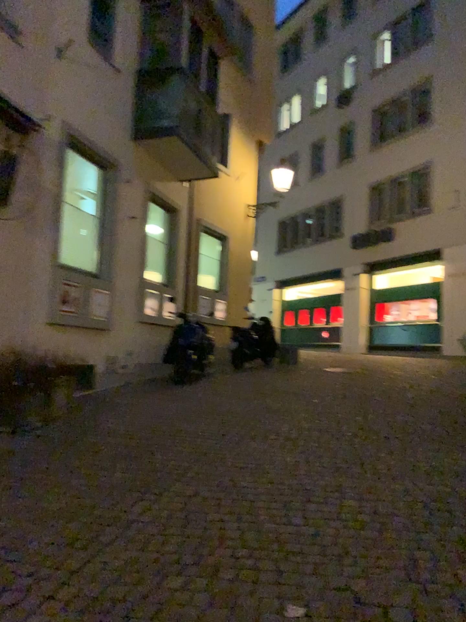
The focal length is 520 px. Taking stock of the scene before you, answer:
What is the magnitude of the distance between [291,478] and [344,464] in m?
0.54

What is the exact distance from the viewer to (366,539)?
8.99 ft

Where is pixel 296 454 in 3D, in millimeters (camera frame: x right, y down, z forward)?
(540, 1264, 4359)

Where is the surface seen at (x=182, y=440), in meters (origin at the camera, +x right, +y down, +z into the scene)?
(-0.47, 1.27, 4.86)

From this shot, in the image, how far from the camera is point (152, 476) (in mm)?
3822

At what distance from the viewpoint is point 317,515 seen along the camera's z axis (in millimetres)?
3074

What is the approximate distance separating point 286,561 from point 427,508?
1.12m

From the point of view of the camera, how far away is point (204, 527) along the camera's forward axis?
2945 mm

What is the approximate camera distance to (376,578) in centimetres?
235

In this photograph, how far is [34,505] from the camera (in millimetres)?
3191

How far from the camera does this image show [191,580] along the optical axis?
2.35m

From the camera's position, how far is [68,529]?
9.49 feet

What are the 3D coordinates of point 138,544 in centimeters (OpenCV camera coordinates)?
(-50, 127, 274)

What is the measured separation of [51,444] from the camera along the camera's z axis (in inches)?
175
